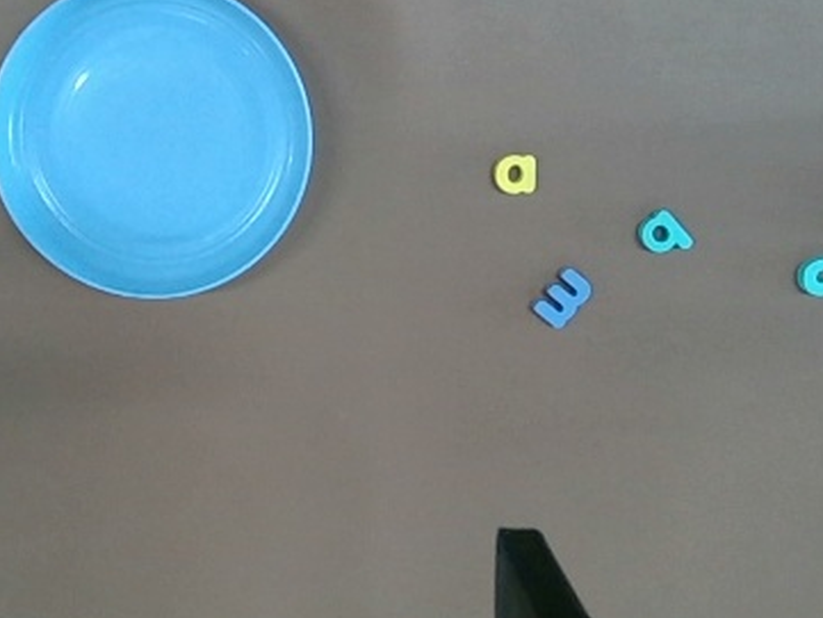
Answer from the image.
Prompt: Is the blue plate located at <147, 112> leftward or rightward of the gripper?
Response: left

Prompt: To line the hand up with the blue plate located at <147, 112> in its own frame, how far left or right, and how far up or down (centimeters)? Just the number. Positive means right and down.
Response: [-8, -9]

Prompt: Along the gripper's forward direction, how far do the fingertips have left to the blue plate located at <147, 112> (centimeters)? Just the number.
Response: 40

